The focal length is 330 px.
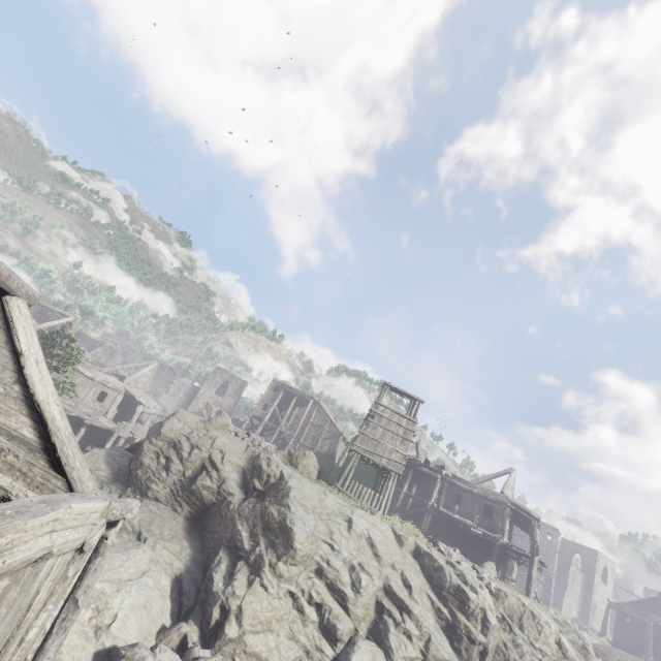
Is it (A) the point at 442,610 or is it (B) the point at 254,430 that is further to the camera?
(B) the point at 254,430

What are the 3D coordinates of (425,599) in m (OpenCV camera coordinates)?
(4.04, 11.50, 14.12)

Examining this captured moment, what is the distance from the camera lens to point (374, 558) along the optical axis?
13711 millimetres

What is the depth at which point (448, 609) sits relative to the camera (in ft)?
46.1

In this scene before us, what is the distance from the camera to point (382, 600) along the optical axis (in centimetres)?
1291

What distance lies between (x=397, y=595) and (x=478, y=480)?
19930 millimetres

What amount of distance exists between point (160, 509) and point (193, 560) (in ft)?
9.13

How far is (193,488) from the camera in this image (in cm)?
1477

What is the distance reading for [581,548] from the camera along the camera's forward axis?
59000 millimetres

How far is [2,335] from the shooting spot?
7.25 m

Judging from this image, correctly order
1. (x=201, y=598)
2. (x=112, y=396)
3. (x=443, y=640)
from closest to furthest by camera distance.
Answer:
(x=201, y=598) → (x=443, y=640) → (x=112, y=396)

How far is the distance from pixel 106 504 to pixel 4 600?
5.94ft

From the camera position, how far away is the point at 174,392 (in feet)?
180

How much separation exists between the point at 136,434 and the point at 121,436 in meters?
2.72

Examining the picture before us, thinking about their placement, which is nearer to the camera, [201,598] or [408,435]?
[201,598]

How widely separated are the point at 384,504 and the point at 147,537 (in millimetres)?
13935

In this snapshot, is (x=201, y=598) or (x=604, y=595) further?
(x=604, y=595)

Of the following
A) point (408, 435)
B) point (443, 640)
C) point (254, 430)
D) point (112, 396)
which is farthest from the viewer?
point (254, 430)

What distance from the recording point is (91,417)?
83.2ft

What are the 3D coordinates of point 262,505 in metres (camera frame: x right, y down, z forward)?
(-2.82, 7.29, 13.76)

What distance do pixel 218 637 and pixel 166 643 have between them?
1.56 m

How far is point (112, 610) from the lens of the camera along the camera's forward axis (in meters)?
9.51

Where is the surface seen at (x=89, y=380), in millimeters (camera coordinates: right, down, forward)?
(-20534, 4265, 28141)
